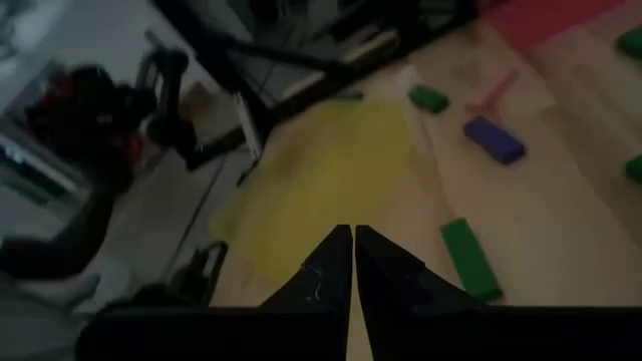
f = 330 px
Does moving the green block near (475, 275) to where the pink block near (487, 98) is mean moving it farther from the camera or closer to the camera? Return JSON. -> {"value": "farther"}
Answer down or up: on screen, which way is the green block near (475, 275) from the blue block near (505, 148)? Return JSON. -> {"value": "down"}
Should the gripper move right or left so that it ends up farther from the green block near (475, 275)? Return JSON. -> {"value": "left"}
